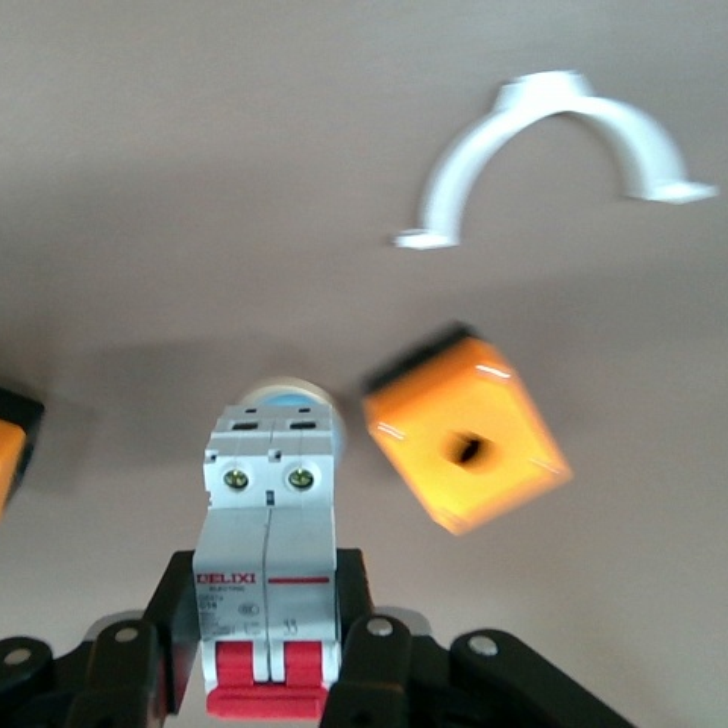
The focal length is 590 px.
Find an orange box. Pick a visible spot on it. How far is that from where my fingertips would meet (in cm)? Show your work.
Where the fingertips would meet: pixel (266, 580), depth ~ 16.4 cm
Orange box: pixel (451, 416), depth ~ 29.8 cm
Ahead = object depth - fingertip depth = 29.8 - 16.4 = 13.4 cm
Right of the fingertips ~ 8.5 cm
Down from the fingertips ~ -3.4 cm
Distance = sqrt(ahead**2 + right**2 + down**2) = sqrt(13.4**2 + 8.5**2 + (-3.4)**2) = 16.2 cm
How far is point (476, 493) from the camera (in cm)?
31.6
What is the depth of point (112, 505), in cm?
39.6
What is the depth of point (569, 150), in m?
0.30
